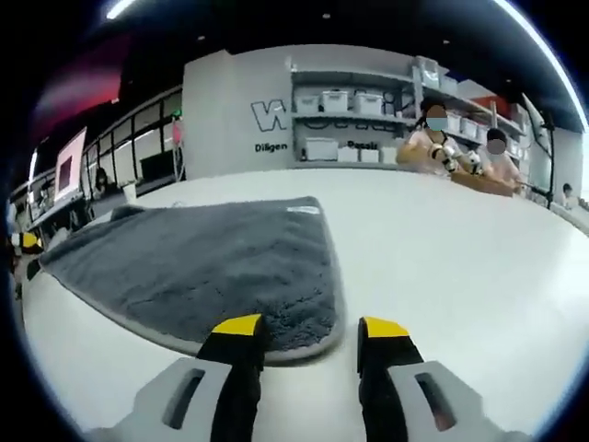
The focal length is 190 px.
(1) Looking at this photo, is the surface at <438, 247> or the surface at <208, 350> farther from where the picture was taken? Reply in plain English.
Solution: The surface at <438, 247>, it's more distant.
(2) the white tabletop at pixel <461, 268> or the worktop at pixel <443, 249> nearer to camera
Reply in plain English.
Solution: That would be the white tabletop.
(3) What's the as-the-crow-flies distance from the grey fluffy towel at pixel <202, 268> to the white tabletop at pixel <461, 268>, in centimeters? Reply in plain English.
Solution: Around 28.3 cm.
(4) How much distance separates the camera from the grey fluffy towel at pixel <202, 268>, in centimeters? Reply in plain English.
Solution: Estimated at 18.1 cm.
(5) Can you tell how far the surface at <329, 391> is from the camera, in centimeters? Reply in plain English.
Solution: 7.8 cm, roughly.
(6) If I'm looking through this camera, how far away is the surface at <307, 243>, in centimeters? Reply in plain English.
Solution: Estimated at 22.6 cm.
